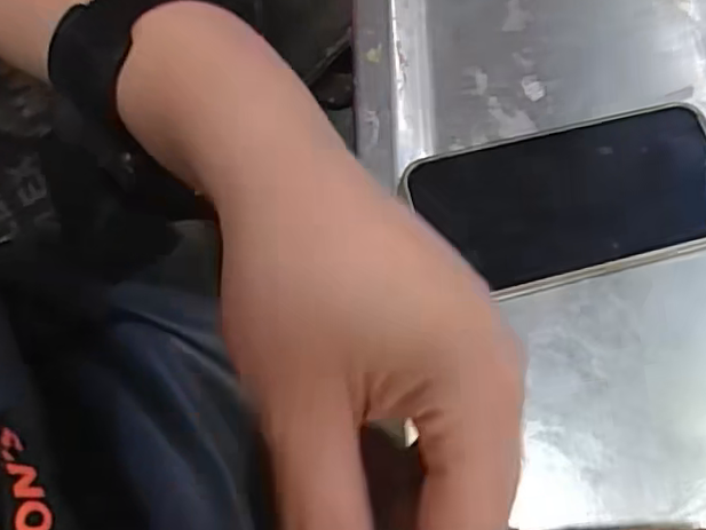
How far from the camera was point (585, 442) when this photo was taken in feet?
0.96

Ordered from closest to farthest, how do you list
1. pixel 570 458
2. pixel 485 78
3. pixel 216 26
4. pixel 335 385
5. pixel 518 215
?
pixel 335 385, pixel 216 26, pixel 570 458, pixel 518 215, pixel 485 78

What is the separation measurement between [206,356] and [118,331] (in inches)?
1.73

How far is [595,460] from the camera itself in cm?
29.1

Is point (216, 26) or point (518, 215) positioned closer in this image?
point (216, 26)

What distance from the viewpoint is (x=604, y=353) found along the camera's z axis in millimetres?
307

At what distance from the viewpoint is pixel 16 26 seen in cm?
29.7

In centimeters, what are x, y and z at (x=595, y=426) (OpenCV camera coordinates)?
(10.8, 7.1, 29.6)

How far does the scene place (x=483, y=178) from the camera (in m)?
0.33

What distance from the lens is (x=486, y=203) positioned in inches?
12.90

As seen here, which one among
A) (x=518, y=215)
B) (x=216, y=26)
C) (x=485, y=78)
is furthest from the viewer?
(x=485, y=78)

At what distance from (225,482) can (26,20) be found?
22.5 cm

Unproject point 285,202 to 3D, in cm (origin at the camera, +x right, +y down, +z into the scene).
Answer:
(-1.7, -1.7, 18.8)

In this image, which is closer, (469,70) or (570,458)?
(570,458)

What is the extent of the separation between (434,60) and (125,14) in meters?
0.18

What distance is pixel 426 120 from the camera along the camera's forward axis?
1.139 ft

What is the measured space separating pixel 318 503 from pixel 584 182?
0.22 m

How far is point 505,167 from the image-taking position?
330 millimetres

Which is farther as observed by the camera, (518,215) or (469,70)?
(469,70)

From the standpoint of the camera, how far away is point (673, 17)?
36.4 centimetres

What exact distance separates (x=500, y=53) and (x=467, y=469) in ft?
0.88

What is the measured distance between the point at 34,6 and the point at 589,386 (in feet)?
0.92

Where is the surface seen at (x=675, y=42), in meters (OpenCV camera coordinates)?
(0.177, -0.121, 0.356)
